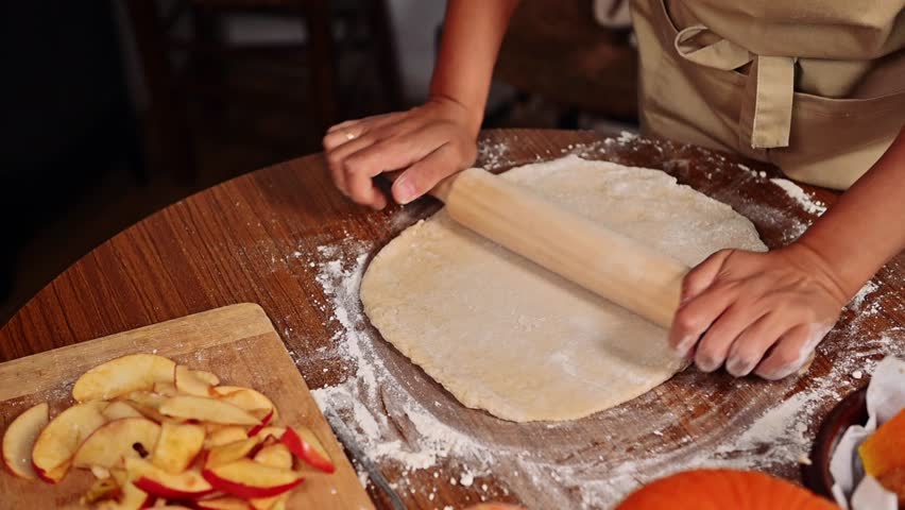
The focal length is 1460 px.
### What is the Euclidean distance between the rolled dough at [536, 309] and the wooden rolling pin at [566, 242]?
about 2in

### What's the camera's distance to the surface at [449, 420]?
about 43in

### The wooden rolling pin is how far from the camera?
about 46in

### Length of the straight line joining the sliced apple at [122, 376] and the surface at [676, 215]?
about 19in

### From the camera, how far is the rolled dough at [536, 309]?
about 46in

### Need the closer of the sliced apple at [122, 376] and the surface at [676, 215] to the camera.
the sliced apple at [122, 376]

